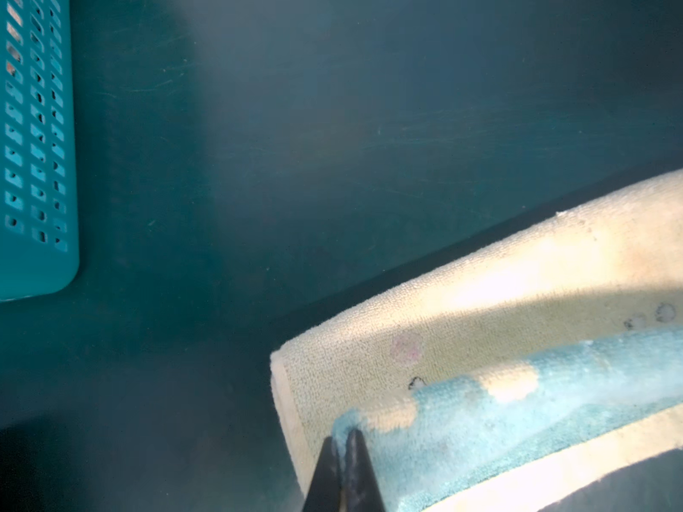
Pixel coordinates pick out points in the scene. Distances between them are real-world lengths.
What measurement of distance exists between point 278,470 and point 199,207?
14.8 cm

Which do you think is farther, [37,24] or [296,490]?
[37,24]

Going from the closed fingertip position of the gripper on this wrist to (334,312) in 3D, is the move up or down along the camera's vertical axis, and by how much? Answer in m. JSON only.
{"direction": "up", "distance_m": 0.027}

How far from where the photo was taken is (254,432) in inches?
5.86

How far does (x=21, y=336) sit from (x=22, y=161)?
9.6 cm

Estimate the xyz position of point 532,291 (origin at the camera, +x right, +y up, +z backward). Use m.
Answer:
(0.105, -0.019, -0.157)

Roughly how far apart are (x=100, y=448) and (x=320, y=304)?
0.464ft

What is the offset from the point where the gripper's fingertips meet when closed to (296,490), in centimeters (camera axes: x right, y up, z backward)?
(-2.3, -5.8, -5.2)

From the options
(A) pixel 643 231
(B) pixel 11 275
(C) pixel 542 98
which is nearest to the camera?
(B) pixel 11 275

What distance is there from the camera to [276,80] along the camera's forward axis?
194 millimetres

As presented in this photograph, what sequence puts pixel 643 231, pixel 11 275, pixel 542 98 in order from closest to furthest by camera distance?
pixel 11 275
pixel 643 231
pixel 542 98

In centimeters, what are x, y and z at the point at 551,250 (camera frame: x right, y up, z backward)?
(11.7, 0.2, -16.1)

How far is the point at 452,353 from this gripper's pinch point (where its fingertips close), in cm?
8.6

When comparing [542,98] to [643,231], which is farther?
[542,98]

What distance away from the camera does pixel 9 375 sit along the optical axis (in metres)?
0.159

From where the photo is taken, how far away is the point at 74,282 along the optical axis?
0.170 metres

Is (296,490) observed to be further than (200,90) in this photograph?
No

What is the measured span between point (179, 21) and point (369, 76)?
135 millimetres

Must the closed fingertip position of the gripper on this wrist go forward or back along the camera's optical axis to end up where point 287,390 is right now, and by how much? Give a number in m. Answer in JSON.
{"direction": "forward", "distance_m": 0.054}

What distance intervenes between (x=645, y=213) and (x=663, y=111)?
65mm

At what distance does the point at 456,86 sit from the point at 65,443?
301mm

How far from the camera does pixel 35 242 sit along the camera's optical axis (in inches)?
5.44

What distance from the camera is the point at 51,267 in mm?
148

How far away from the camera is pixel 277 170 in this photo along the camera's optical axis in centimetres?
18.0

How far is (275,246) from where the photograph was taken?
17.0 cm

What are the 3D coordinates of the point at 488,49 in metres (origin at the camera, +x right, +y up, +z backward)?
(0.094, 0.122, -0.193)

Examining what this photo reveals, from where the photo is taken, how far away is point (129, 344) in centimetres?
16.1
